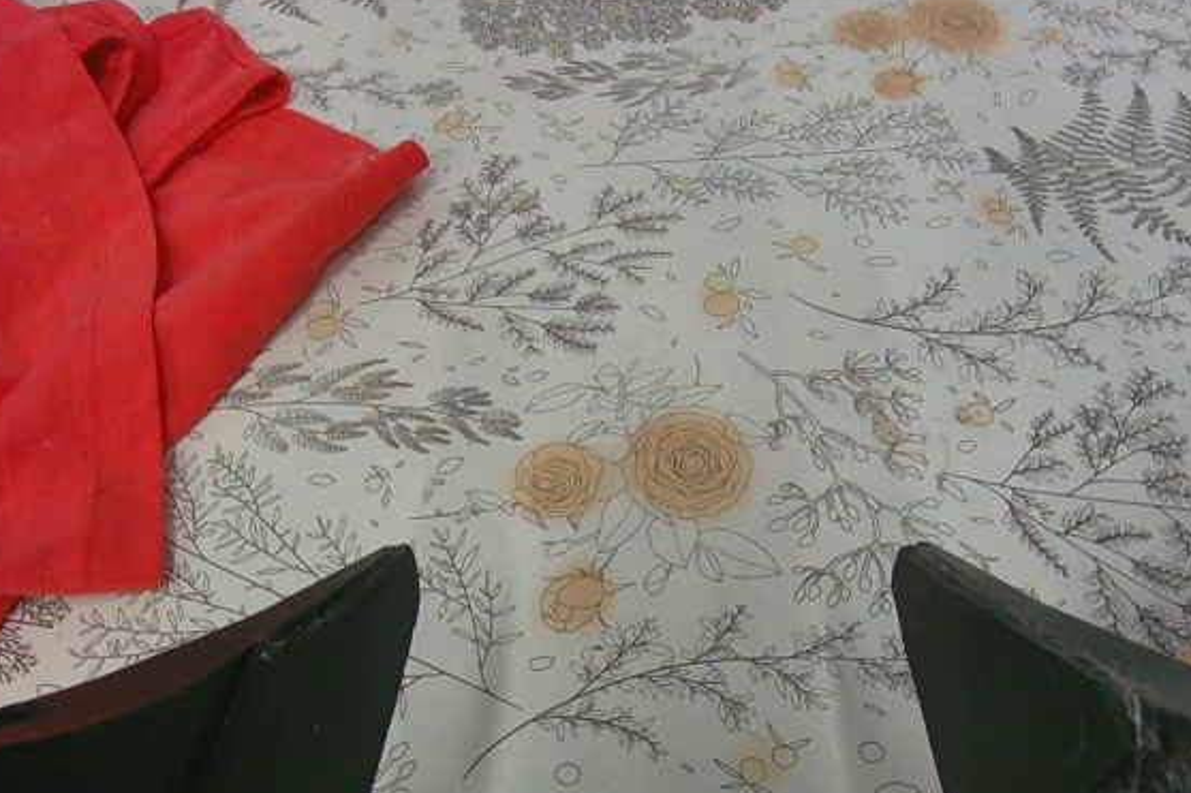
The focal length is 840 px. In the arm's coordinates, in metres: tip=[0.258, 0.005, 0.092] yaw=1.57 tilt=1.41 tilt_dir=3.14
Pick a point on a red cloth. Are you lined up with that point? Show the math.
Red cloth: at (161, 210)
Going straight down, the gripper lands at: (658, 699)
Error right in the image ≈ -0.184 m
Error up in the image ≈ 0.175 m
Image right, in the arm's axes = (cos(yaw), sin(yaw)) = (cos(1.57), sin(1.57)) = (0.001, 1.000)
Image up, in the arm's axes = (-sin(yaw), cos(yaw)) = (-1.000, 0.001)
Move = error right · image right + error up · image up = -0.184 · (0.001, 1.000) + 0.175 · (-1.000, 0.001) = (-0.175, -0.184) m
Target = tip + move = (0.258, 0.005) + (-0.175, -0.184) = (0.083, -0.179) m
Distance to move = √((-0.175)² + (-0.184)²) = 0.254 m
Lined up (within 0.02 m)? 0.254 ≥ 0.02, so no
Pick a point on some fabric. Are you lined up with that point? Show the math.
Fabric: at (768, 246)
Going straight down, the gripper lands at: (658, 699)
Error right in the image ≈ 0.040 m
Error up in the image ≈ 0.166 m
Image right, in the arm's axes = (cos(yaw), sin(yaw)) = (cos(1.57), sin(1.57)) = (0.001, 1.000)
Image up, in the arm's axes = (-sin(yaw), cos(yaw)) = (-1.000, 0.001)
Move = error right · image right + error up · image up = 0.040 · (0.001, 1.000) + 0.166 · (-1.000, 0.001) = (-0.166, 0.040) m
Target = tip + move = (0.258, 0.005) + (-0.166, 0.040) = (0.092, 0.045) m
Distance to move = √((-0.166)² + 0.040²) = 0.171 m
Lined up (within 0.02 m)? 0.171 ≥ 0.02, so no
